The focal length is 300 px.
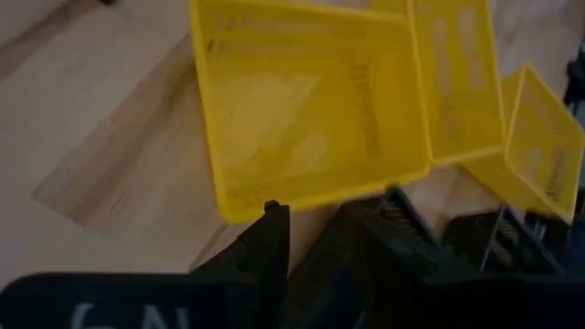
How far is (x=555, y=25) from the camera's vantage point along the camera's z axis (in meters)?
0.47

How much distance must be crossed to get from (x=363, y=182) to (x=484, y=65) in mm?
183

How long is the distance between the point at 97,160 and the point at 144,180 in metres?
0.03

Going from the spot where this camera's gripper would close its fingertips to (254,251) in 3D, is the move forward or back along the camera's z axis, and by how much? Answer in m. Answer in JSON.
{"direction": "back", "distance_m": 0.041}

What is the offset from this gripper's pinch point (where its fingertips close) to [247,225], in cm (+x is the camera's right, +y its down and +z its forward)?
(-4.3, 2.0, 9.3)

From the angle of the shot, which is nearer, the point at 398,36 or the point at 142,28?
the point at 142,28

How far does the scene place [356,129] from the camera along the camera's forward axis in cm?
25.1

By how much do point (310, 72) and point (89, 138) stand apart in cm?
15.4

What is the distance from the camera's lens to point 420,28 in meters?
0.29

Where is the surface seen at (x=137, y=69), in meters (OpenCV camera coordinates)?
(-0.092, -0.058, 0.173)

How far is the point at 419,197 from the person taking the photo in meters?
0.29

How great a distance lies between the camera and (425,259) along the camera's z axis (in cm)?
6.5

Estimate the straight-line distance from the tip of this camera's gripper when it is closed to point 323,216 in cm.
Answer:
12.7

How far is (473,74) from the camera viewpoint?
0.28 meters

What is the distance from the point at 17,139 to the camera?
0.14 m

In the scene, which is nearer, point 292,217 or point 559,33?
point 292,217

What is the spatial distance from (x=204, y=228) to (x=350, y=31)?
15.9cm

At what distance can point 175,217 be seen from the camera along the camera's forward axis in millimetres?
181

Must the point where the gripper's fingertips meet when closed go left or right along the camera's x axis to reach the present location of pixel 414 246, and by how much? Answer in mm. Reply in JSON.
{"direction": "right", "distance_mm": 19}

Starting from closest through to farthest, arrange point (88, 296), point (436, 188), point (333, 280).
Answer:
point (88, 296), point (333, 280), point (436, 188)

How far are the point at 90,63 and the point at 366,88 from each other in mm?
196

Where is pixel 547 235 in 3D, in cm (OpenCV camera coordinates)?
(30.9, 8.2, 35.7)

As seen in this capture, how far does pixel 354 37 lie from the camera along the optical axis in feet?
0.66

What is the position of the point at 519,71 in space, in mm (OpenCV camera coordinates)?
(224, -96, 292)

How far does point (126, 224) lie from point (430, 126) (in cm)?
28.3

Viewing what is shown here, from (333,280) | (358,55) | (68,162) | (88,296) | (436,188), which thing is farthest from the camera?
(436,188)
